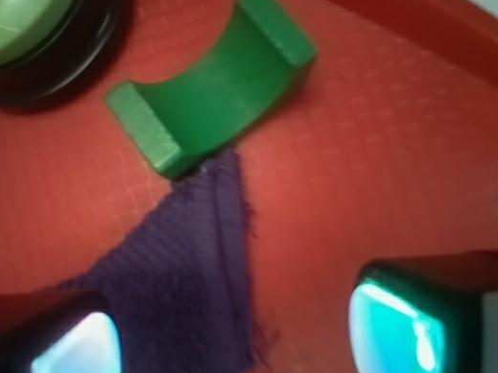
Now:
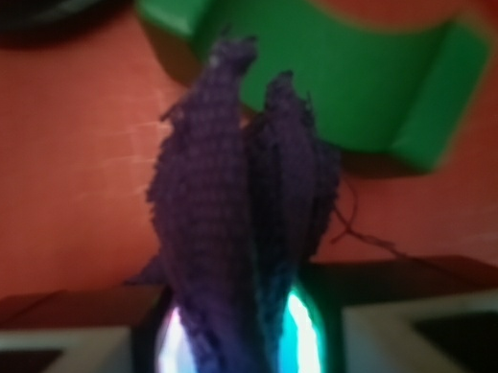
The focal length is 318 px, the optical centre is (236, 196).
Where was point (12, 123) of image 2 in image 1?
[29, 160]
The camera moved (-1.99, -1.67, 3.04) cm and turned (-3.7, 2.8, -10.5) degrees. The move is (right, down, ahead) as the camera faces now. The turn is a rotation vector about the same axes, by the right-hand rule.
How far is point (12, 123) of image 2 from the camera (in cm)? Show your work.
Same point in image 1: (29, 160)
Lens distortion: too large to triangulate
Depth by eye ≈ 8.8 cm
